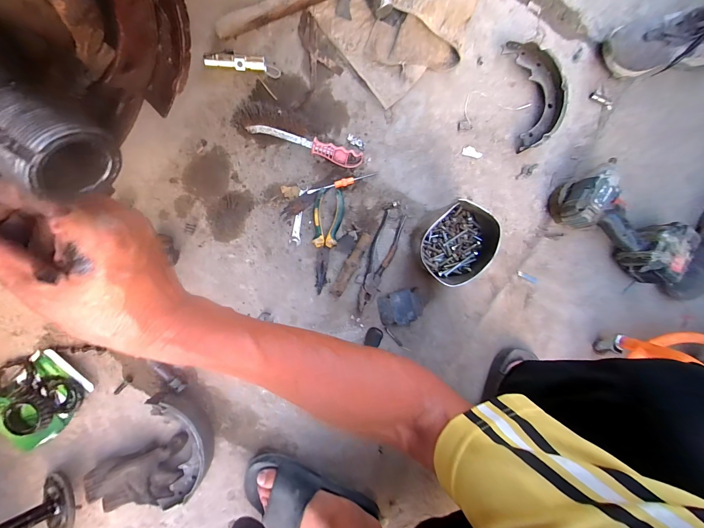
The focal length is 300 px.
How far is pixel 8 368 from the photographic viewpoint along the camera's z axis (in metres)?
0.518

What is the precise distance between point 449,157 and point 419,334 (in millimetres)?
355

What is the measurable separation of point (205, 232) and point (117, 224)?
0.387m

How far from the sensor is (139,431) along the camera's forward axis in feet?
1.829

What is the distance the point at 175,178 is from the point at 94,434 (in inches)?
19.29

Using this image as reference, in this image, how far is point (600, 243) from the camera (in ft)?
1.972

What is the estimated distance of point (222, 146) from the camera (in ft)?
1.787

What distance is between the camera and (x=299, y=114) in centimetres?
54.4

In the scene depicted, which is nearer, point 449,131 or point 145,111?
point 145,111

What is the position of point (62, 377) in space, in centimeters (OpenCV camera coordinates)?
(-50.3, 19.7, 52.2)

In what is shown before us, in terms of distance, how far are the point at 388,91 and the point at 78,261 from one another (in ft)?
1.775

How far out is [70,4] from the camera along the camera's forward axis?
0.159 m

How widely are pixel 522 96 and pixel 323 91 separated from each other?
392 mm

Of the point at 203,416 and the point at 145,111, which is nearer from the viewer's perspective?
the point at 145,111

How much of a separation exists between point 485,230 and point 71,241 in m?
0.544

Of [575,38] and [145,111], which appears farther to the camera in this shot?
[575,38]

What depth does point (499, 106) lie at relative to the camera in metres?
0.591

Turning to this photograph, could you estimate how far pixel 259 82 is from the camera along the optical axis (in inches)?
21.59

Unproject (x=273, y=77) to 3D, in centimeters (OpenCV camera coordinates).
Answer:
(-14.4, -34.4, 55.3)

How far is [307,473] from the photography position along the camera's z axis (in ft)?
1.872

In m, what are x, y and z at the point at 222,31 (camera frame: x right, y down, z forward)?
(-0.221, -0.398, 0.515)
